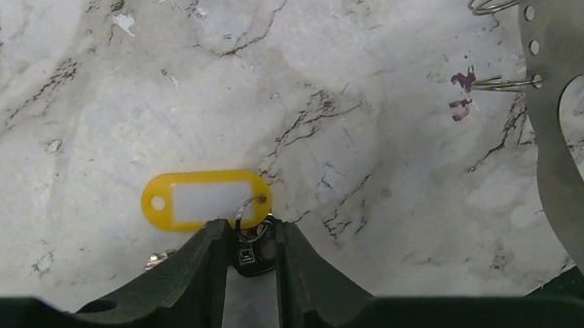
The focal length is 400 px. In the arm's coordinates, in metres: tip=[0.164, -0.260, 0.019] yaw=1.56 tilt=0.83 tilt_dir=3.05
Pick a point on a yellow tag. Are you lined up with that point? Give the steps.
Yellow tag: pixel (178, 201)
Going straight down, the gripper lands at: (250, 228)
Offset right in the image ≈ -0.027 m
Offset up in the image ≈ 0.010 m
Image right, in the arm's axes = (cos(yaw), sin(yaw)) = (cos(1.56), sin(1.56)) = (0.011, 1.000)
Image up, in the arm's axes = (-sin(yaw), cos(yaw)) = (-1.000, 0.011)
Move = offset right · image right + offset up · image up = -0.027 · (0.011, 1.000) + 0.010 · (-1.000, 0.011) = (-0.010, -0.027) m
Goal = tip + move = (0.164, -0.260) + (-0.010, -0.027) = (0.154, -0.287) m
Length of the move = √((-0.010)² + (-0.027)²) = 0.029 m
Lined up (within 0.02 m)? 0.029 ≥ 0.02, so no
